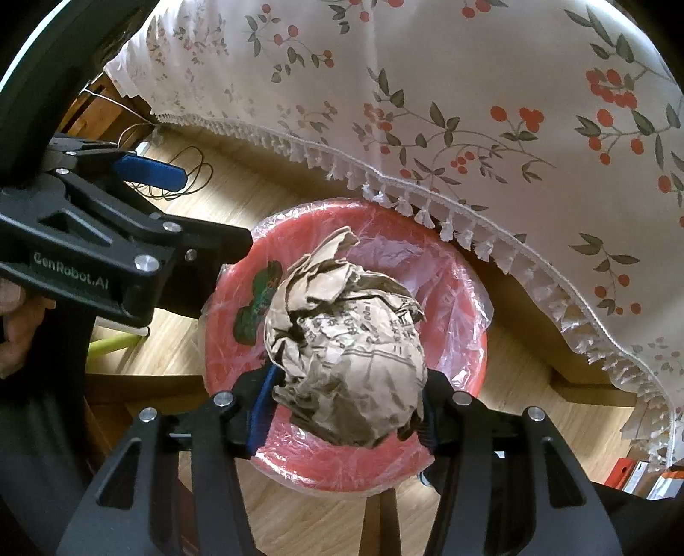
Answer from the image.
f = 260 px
What is the true 3D distance from the crumpled brown paper ball at x=346, y=347 to the bin at x=453, y=291 in inches? 8.0 in
which is nearer, the crumpled brown paper ball at x=346, y=347 or the bin at x=453, y=291 the crumpled brown paper ball
What distance is the point at x=316, y=135 from the camera at in inches? 9.4 in
What distance separates the point at x=222, y=169 from the camera in inches? 28.1 in
